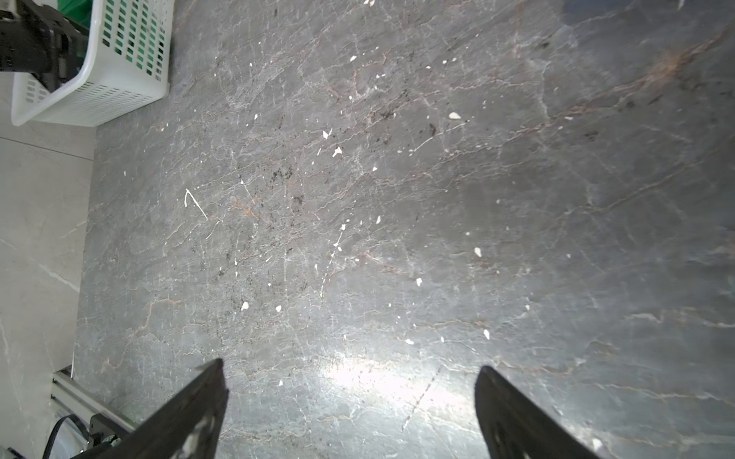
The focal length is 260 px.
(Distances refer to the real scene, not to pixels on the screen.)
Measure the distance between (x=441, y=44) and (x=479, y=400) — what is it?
244 millimetres

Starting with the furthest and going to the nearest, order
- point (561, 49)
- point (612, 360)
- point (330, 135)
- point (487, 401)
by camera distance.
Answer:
point (330, 135) > point (561, 49) > point (612, 360) > point (487, 401)

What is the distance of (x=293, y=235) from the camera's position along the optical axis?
27.7 centimetres

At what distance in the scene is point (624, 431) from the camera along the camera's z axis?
153mm

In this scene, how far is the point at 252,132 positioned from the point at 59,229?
0.55 m

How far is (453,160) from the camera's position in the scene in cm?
20.9

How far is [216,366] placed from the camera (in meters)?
0.09

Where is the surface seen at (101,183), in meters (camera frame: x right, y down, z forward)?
(-0.495, -0.085, 0.505)

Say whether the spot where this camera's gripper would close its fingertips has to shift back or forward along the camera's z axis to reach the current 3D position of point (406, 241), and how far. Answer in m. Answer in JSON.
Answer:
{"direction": "forward", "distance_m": 0.127}

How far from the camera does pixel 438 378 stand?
20.1 centimetres

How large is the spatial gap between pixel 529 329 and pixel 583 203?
0.09m

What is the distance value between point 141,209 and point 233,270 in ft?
0.80

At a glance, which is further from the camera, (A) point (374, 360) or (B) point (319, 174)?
(B) point (319, 174)

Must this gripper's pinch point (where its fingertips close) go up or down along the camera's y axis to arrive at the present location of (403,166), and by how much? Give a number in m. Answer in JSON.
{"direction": "up", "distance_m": 0.102}

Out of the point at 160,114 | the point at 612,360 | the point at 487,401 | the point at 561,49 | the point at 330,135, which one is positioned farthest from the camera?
the point at 160,114

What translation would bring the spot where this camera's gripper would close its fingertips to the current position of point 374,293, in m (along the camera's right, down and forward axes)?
(0.019, 0.004, 0.136)

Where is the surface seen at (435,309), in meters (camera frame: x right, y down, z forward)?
(0.066, 0.060, 0.206)

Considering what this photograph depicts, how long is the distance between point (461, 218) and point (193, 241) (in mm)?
342

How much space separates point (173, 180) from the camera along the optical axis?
389mm

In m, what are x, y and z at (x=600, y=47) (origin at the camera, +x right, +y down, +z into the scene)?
(0.164, -0.114, 0.172)

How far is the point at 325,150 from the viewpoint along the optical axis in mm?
266

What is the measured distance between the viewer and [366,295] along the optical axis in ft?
0.77

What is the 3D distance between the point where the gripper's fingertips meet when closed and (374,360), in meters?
0.14

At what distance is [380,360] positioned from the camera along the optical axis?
0.732ft

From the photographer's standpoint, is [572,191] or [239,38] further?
[239,38]

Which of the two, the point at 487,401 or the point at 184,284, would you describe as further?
the point at 184,284
